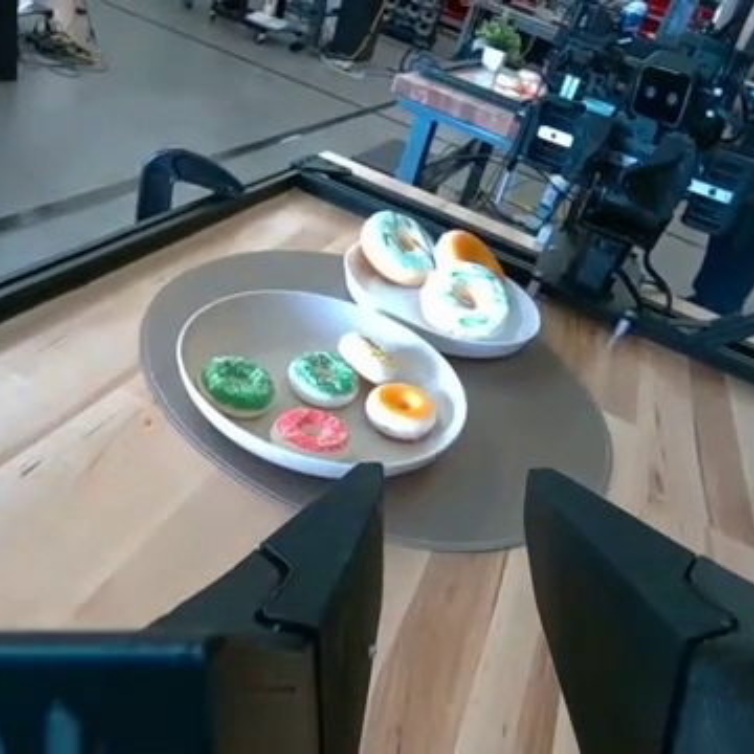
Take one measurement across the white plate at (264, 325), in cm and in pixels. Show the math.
Real size ≈ 19.5 cm
Edge pixels: (183, 331), (453, 439)
Size in the image = √((453 − 183)² + (439 − 331)²) = 291 px
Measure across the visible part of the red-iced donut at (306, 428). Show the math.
Real size ≈ 4.7 cm
Edge pixels: (273, 431), (348, 431)
Size in the image = 348 − 273 = 75 px
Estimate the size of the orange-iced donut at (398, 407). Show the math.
Real size ≈ 4.8 cm
Edge pixels: (367, 411), (436, 411)
Size in the image = 436 − 367 = 69 px
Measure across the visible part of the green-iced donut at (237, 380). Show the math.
Real size ≈ 4.4 cm
Edge pixels: (204, 387), (273, 387)
Size in the image = 273 − 204 = 69 px
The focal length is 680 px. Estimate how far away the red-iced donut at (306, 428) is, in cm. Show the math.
Depth = focal length × real size ÷ size in the image = 680 × 4.7 ÷ 75 = 42.6 cm
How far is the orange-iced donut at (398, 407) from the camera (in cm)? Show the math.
Depth = focal length × real size ÷ size in the image = 680 × 4.8 ÷ 69 = 47.3 cm
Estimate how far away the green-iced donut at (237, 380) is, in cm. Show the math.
Depth = focal length × real size ÷ size in the image = 680 × 4.4 ÷ 69 = 43.4 cm
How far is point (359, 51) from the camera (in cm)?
536.7
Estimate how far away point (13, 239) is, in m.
2.26
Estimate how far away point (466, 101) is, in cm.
185.6
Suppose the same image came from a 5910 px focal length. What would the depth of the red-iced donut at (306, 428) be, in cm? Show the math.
Depth = focal length × real size ÷ size in the image = 5910 × 4.7 ÷ 75 = 370.4 cm
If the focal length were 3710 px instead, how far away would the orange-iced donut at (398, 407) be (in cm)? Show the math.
Depth = focal length × real size ÷ size in the image = 3710 × 4.8 ÷ 69 = 258.1 cm
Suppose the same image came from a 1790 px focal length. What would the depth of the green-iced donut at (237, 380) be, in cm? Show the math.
Depth = focal length × real size ÷ size in the image = 1790 × 4.4 ÷ 69 = 114.1 cm
